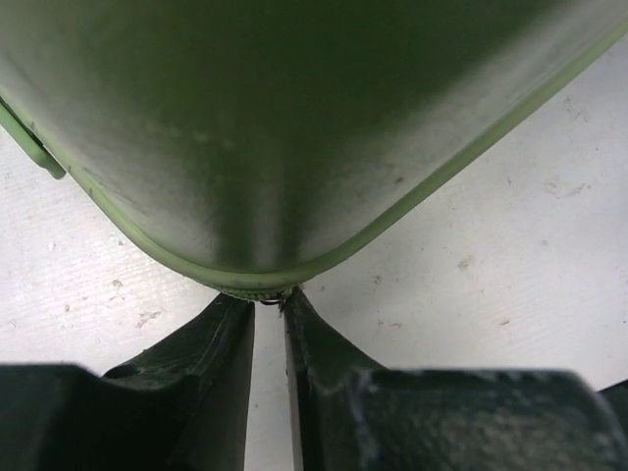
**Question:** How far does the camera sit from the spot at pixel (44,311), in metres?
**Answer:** 0.223 meters

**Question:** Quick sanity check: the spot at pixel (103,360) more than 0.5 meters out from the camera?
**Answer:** No

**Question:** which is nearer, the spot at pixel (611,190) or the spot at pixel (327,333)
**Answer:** The spot at pixel (327,333)

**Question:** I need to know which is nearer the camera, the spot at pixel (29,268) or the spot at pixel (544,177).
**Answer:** The spot at pixel (29,268)

